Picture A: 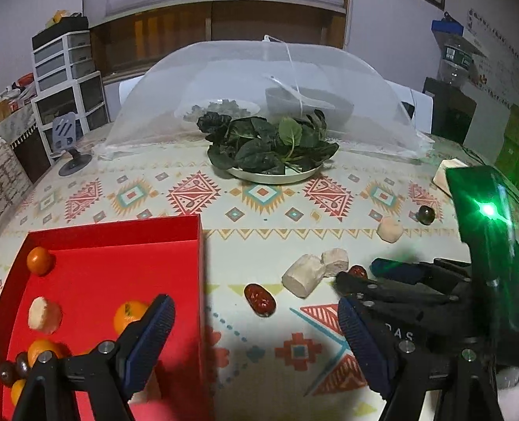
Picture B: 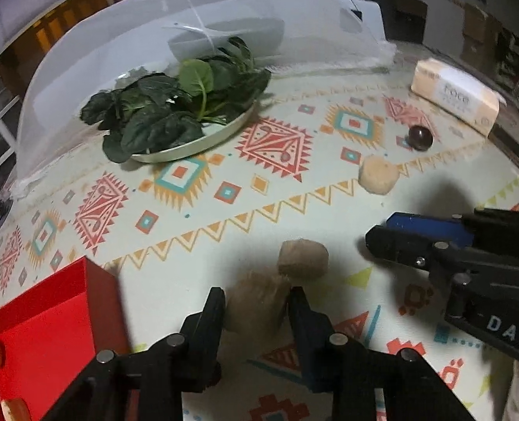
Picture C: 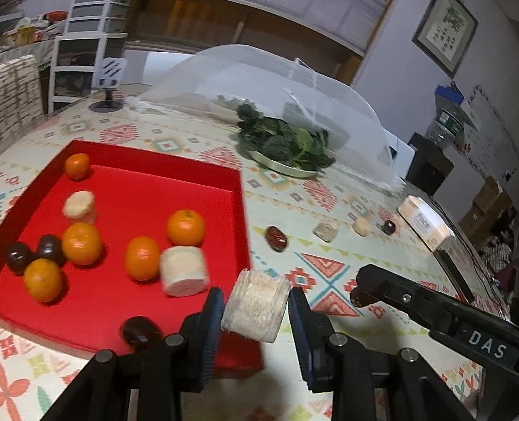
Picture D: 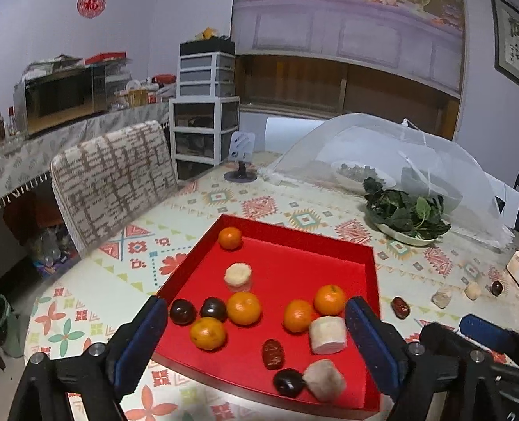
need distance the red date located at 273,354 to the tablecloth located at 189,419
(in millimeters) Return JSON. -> {"answer_mm": 100}
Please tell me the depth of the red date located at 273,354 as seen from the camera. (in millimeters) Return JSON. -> {"answer_mm": 189}
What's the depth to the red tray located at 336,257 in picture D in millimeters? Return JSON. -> {"answer_mm": 339}
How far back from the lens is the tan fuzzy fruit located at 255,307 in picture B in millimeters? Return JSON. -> {"answer_mm": 99}
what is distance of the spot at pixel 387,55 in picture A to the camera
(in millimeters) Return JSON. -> {"answer_mm": 1126}
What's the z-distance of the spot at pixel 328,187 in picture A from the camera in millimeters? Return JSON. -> {"answer_mm": 336}
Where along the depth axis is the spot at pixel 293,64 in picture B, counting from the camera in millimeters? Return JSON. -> {"answer_mm": 312}
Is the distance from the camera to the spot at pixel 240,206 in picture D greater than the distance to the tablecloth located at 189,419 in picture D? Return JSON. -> {"answer": true}
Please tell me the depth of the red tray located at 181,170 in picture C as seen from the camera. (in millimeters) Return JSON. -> {"answer_mm": 287}
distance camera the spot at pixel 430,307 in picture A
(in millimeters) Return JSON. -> {"answer_mm": 105}
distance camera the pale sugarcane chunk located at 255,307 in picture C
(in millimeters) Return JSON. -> {"answer_mm": 103}
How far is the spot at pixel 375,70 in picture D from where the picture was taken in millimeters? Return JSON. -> {"answer_mm": 1234}
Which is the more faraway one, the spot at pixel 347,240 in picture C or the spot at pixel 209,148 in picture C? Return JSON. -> {"answer": "spot at pixel 209,148 in picture C"}
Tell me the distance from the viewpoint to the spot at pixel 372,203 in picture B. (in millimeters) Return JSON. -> {"answer_mm": 169}
